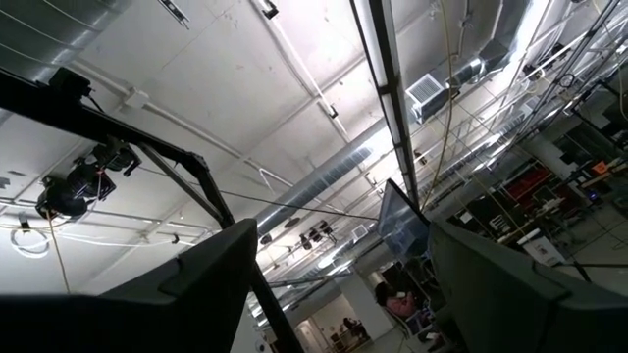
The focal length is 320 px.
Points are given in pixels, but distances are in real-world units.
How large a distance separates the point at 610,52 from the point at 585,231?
2768 millimetres

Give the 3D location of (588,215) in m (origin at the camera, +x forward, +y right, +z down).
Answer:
(5.005, 4.309, 0.581)

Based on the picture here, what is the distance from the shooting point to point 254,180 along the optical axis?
12.350ft

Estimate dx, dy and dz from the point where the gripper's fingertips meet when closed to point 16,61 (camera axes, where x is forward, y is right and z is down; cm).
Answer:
(102.8, -107.8, -43.7)

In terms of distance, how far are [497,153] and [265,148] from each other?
434.1cm

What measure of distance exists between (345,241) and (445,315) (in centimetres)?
501.4

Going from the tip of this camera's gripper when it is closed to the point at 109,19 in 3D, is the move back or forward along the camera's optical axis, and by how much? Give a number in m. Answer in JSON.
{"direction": "forward", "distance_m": 1.107}

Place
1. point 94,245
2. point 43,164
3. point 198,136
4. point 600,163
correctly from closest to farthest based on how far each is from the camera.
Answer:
point 43,164, point 198,136, point 94,245, point 600,163

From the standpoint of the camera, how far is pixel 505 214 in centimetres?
527.6

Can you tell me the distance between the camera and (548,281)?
6.5 centimetres

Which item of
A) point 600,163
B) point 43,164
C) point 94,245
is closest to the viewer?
point 43,164

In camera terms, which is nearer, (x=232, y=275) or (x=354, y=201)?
(x=232, y=275)

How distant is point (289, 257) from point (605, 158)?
5105mm

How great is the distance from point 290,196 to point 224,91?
1.762 metres

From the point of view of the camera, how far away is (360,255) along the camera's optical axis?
538.3 cm

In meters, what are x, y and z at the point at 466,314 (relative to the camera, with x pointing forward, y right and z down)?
(0.085, 0.041, 0.036)

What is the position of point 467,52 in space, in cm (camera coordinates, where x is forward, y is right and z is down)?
(382.5, 183.4, -151.6)

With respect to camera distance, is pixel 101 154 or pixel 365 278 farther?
pixel 365 278

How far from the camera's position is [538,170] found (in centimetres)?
548.9

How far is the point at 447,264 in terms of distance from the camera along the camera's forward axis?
0.094 meters

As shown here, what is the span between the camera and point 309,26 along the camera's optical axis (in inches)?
96.17

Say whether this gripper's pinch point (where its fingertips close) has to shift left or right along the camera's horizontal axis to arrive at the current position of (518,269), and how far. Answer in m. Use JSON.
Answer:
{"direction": "right", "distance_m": 0.035}

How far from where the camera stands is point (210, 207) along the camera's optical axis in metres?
0.931

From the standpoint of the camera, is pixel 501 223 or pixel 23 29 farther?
pixel 501 223

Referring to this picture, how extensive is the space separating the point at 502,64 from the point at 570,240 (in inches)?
122.24

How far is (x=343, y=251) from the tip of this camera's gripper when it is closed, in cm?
554.1

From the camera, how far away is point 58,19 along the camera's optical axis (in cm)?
111.6
